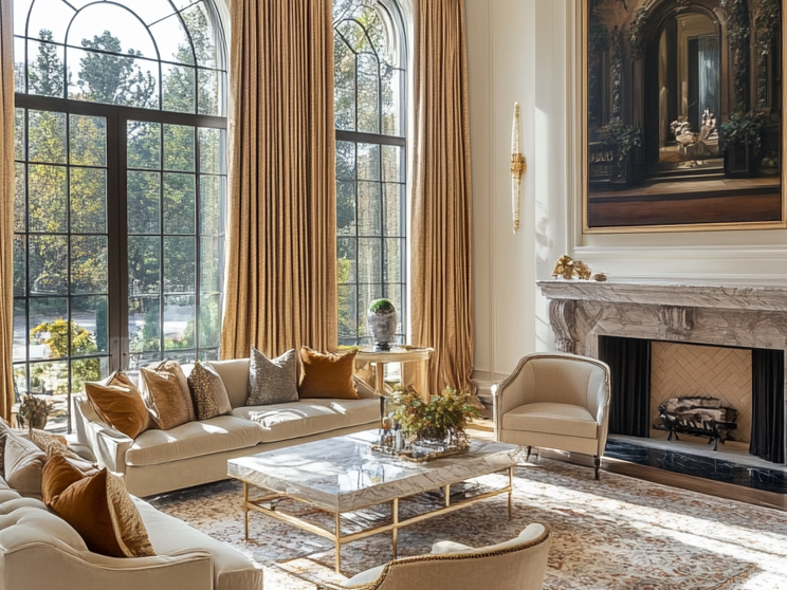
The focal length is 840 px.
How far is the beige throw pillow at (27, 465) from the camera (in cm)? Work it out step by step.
Opposite edges: (10, 430), (40, 500)
Actual size ~ 29.3 cm
Size in pixels = sqrt((40 - 10)**2 + (500 - 430)**2) = 76 px
Depth = focal length * actual size / size in pixels = 840 * 29.3 / 76 = 323.8 cm
